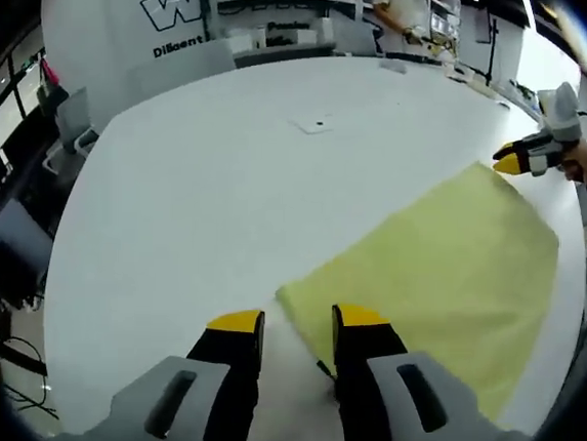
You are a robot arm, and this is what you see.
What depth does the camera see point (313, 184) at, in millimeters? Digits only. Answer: 232
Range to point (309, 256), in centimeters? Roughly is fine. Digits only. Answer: 18
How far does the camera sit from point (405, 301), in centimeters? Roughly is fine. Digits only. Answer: 14
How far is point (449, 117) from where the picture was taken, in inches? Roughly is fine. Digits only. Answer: 15
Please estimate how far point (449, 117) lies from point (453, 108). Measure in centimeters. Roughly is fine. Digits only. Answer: 12
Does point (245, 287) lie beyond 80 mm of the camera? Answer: yes
